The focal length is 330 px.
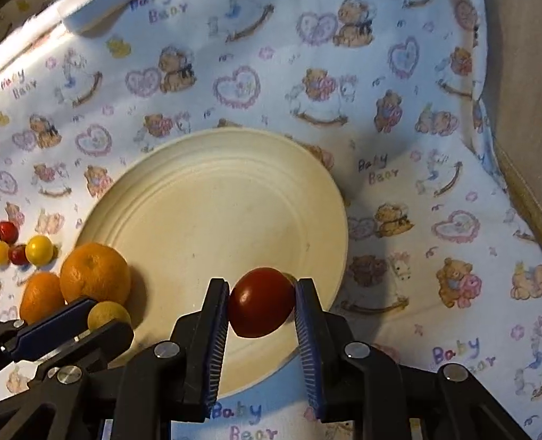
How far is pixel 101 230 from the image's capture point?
9.10 inches

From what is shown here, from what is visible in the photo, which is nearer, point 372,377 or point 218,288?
point 372,377

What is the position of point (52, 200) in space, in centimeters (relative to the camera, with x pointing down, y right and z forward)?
(-1.7, -22.1, 27.7)

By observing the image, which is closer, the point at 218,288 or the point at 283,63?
the point at 218,288

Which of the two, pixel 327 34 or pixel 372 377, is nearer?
pixel 372 377

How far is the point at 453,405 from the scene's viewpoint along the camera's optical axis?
57 millimetres

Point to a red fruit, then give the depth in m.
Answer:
(261, 309), 0.116 m

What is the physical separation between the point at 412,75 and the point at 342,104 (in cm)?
6.3

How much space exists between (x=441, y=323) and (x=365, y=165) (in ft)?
0.434

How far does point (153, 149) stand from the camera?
0.259 m

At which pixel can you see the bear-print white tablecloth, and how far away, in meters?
(367, 175), 0.248 meters

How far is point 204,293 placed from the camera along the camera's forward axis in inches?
7.62

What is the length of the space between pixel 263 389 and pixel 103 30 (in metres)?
0.242

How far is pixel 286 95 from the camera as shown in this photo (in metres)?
0.223

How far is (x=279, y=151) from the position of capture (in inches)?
8.69

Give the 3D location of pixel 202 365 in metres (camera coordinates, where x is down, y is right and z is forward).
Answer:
(0.038, -0.017, 0.077)

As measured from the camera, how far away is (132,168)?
243 mm

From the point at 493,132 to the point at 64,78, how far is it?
0.339 m

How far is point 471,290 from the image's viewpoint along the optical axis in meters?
0.167
